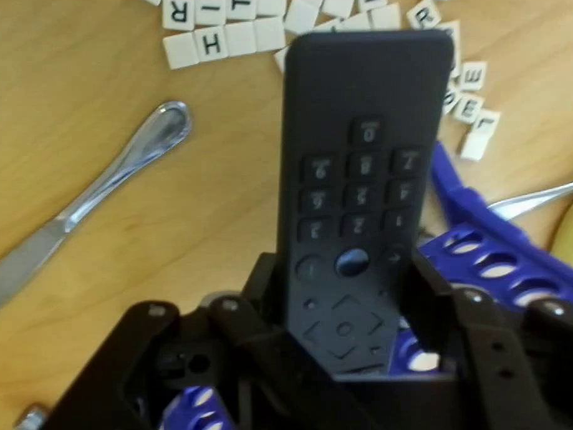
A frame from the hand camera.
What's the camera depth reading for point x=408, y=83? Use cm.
12.2
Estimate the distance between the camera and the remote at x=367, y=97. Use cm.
12.0
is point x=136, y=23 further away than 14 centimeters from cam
Yep
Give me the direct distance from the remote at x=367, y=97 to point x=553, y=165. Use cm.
35.0
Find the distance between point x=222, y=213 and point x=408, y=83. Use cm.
23.8
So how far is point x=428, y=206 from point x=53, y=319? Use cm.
31.4
